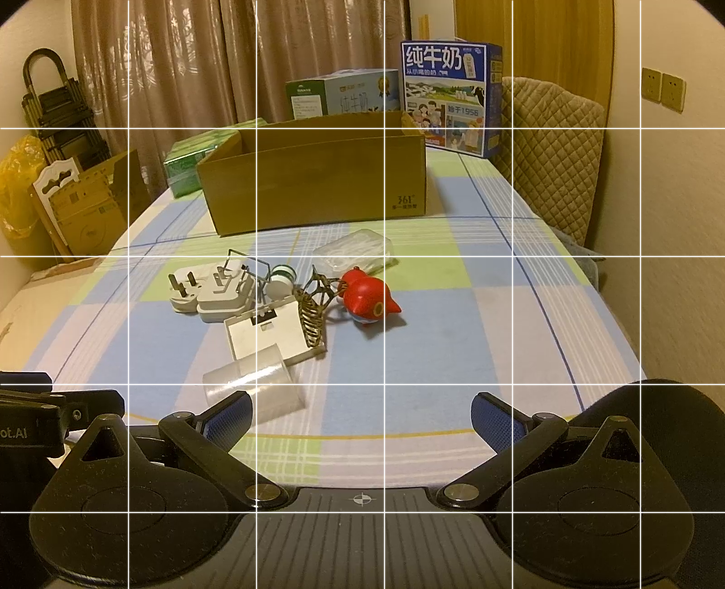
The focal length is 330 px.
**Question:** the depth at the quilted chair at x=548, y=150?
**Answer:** 74.8cm

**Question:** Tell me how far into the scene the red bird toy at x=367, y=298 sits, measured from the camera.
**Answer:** 31.0cm

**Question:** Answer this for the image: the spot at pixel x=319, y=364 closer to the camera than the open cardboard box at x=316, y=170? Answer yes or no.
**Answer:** yes

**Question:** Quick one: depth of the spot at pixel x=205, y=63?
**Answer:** 123.4cm

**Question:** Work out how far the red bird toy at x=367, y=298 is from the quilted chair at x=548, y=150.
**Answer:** 79.9cm

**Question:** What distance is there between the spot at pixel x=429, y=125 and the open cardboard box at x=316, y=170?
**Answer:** 44.7cm

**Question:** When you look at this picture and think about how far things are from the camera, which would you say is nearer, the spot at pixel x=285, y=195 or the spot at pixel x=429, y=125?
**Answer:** the spot at pixel x=285, y=195

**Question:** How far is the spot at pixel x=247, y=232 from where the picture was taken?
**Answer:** 51.6cm

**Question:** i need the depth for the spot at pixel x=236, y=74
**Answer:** 123.5cm

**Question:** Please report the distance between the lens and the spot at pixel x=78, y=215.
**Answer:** 101.7cm

